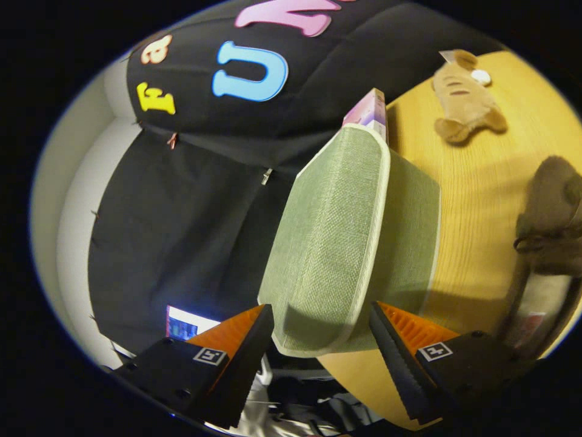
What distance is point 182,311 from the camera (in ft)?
2.83

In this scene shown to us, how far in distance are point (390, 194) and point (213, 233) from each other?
100.7 cm

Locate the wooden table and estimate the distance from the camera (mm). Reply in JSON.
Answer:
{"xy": [474, 200], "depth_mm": 173}

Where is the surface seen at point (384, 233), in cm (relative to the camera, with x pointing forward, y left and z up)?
(18.2, -9.2, -1.7)

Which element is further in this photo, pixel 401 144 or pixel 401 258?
pixel 401 144

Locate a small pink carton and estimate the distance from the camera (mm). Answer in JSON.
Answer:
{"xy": [369, 112], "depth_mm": 355}

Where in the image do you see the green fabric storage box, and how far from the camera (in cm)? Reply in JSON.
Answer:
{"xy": [348, 243], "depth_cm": 15.1}

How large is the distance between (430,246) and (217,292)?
106.0cm

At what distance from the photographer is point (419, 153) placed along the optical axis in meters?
0.31

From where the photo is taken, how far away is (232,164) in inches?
44.19

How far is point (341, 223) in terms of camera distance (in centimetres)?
15.4

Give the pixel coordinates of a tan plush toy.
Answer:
(465, 97)

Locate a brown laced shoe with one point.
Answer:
(553, 225)

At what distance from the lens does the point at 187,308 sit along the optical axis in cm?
92.0

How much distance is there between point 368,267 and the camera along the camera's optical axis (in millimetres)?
148

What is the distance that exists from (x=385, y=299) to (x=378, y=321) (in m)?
0.08

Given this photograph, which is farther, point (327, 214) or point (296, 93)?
point (296, 93)

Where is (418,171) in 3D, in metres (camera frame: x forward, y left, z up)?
(0.215, -0.163, 0.074)

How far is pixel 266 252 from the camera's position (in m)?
1.07

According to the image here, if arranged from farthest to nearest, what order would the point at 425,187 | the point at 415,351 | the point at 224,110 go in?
the point at 224,110 → the point at 425,187 → the point at 415,351

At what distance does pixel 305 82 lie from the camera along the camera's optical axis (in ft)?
1.72

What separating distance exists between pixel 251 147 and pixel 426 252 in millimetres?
1060
